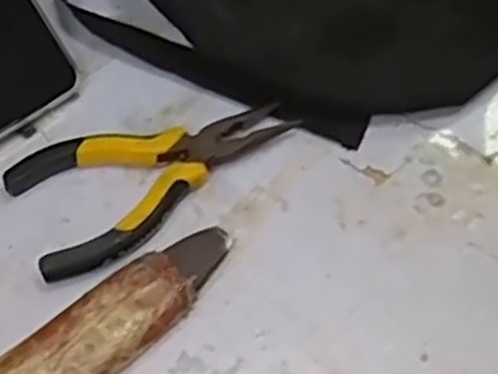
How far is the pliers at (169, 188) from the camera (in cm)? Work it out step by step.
Opposite edges: (4, 186), (298, 125)
Real span across the view ≈ 16.0 cm
Apparent span = sqrt((298 - 4)^2 + (186 - 125)^2) = 300 px
Focal length ≈ 790 px
Distance from the camera = focal length * real span / apparent span = 790 * 16.0 / 300 = 42.1 cm
